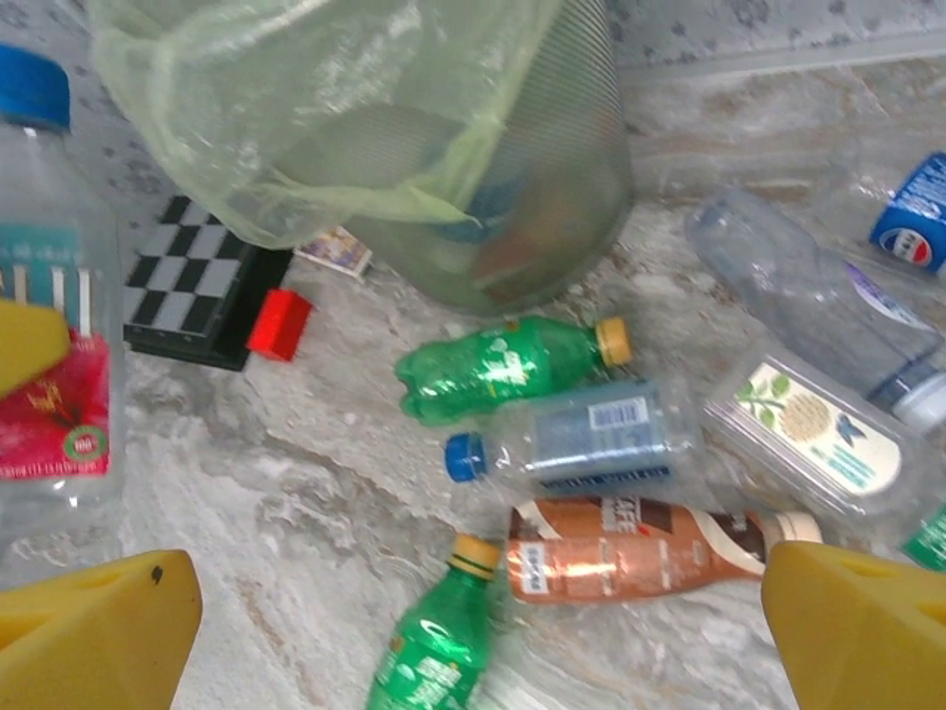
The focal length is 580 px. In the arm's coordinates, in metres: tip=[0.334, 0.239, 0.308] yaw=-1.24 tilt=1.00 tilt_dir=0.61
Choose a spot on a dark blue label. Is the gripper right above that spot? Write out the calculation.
Dark blue label: pixel (911, 225)
Going straight down, the gripper lands at: (682, 639)
Offset right in the picture ≈ 0.166 m
Offset up in the picture ≈ 0.202 m
Picture right, in the arm's axes = (cos(yaw), sin(yaw)) = (cos(-1.24), sin(-1.24)) = (0.325, -0.946)
Picture up, in the arm's axes = (-sin(yaw), cos(yaw)) = (0.946, 0.325)
Move = offset right × picture right + offset up × picture up = 0.166 × (0.325, -0.946) + 0.202 × (0.946, 0.325) = (0.245, -0.091) m
New position = tip + move = (0.334, 0.239) + (0.245, -0.091) = (0.579, 0.148) m
Distance to move = √(0.245² + (-0.091)²) = 0.261 m
Lined up (within 0.02 m)? 0.261 ≥ 0.02, so no
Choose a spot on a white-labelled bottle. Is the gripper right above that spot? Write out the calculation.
White-labelled bottle: pixel (618, 435)
Going straight down, the gripper lands at: (682, 639)
Offset right in the picture ≈ -0.011 m
Offset up in the picture ≈ 0.104 m
Picture right, in the arm's axes = (cos(yaw), sin(yaw)) = (cos(-1.24), sin(-1.24)) = (0.325, -0.946)
Picture up, in the arm's axes = (-sin(yaw), cos(yaw)) = (0.946, 0.325)
Move = offset right × picture right + offset up × picture up = -0.011 × (0.325, -0.946) + 0.104 × (0.946, 0.325) = (0.095, 0.044) m
New position = tip + move = (0.334, 0.239) + (0.095, 0.044) = (0.429, 0.283) m
Distance to move = √(0.095² + 0.044²) = 0.105 m
Lined up (within 0.02 m)? 0.105 ≥ 0.02, so no
